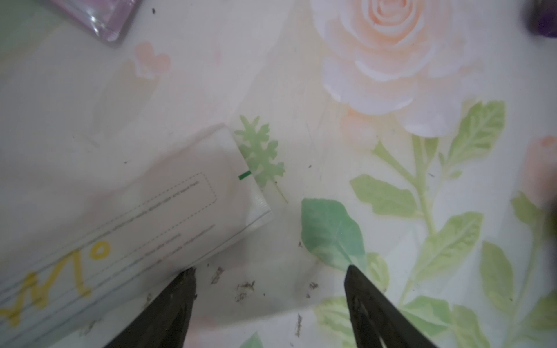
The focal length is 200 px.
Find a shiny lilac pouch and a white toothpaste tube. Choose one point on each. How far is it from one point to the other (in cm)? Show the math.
Shiny lilac pouch: at (99, 21), depth: about 8.6 cm
White toothpaste tube: at (135, 217), depth: about 9.1 cm
Offset in the image plane: about 8.3 cm
Depth offset = 9.1 - 8.6 = 0.5 cm
Total distance = sqrt(offset in the image plane^2 + depth offset^2) = sqrt(8.3^2 + 0.5^2) = 8.3 cm
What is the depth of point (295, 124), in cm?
10.1
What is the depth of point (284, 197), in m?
0.101
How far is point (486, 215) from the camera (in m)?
0.120
